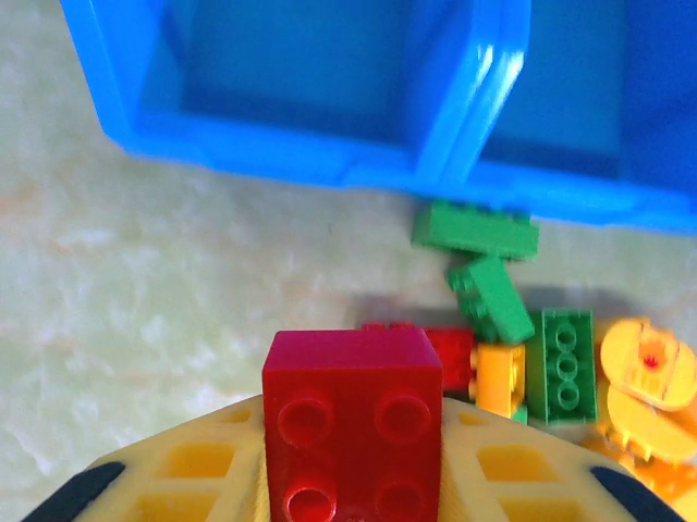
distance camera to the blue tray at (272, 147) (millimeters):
195
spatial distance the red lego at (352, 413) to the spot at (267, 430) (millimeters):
16
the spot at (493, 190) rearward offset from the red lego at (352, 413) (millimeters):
137
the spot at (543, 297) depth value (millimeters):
267
